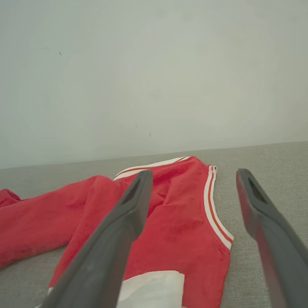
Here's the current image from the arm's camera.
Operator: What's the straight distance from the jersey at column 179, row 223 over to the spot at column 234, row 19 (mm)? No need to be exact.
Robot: 495 mm
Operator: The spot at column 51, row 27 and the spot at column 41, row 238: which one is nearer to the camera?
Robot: the spot at column 41, row 238
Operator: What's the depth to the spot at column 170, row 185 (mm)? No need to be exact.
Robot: 311 mm
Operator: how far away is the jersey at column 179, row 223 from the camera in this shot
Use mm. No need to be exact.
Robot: 243 mm
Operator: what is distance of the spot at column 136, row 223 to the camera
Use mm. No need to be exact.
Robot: 87 mm
